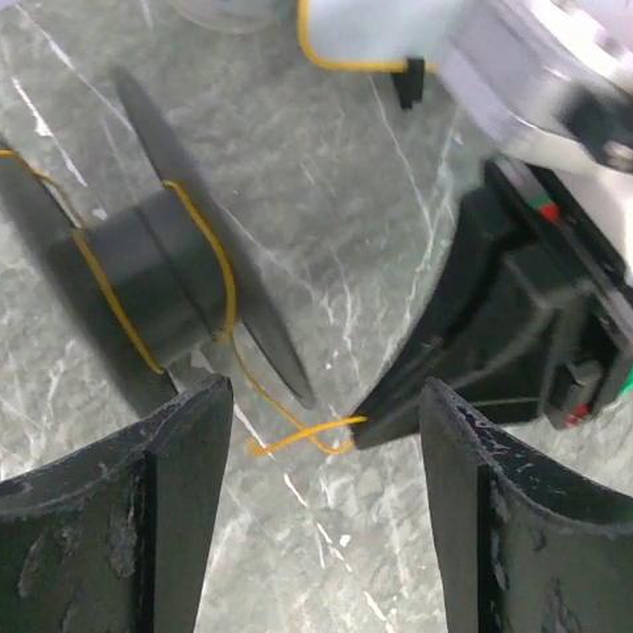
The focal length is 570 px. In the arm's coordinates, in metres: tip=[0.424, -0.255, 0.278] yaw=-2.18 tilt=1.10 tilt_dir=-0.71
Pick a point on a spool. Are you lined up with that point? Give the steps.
Spool: pixel (149, 249)
Spot straight below the gripper: (266, 416)
Offset right in the image ~ -0.064 m
Offset up in the image ~ 0.069 m
Image right, in the arm's axes = (cos(yaw), sin(yaw)) = (cos(-2.18), sin(-2.18)) = (-0.572, -0.820)
Image up, in the arm's axes = (-sin(yaw), cos(yaw)) = (0.820, -0.572)
Move = offset right * image right + offset up * image up = -0.064 * (-0.572, -0.820) + 0.069 * (0.820, -0.572) = (0.093, 0.013) m
Goal = tip + move = (0.424, -0.255) + (0.093, 0.013) = (0.517, -0.242) m
Length of the move = sqrt(0.093**2 + 0.013**2) = 0.094 m
Lined up (within 0.02 m)? 0.094 >= 0.02, so no
